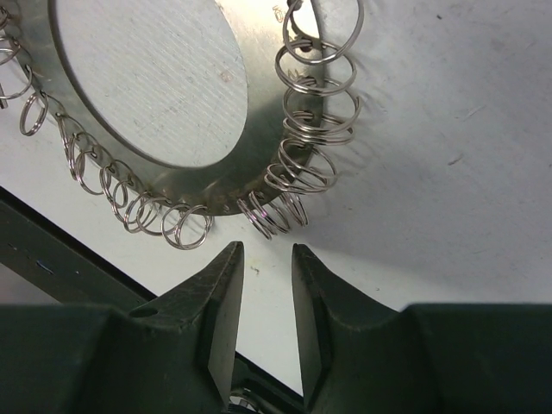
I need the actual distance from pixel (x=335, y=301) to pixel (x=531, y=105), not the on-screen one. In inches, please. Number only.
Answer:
2.8
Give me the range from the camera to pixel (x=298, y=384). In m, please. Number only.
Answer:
0.263
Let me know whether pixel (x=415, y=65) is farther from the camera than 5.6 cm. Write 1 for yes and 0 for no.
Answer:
1
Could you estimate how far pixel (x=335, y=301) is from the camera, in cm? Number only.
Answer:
8.0
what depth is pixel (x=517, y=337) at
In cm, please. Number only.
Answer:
3.1
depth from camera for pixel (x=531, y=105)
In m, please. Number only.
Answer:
0.088
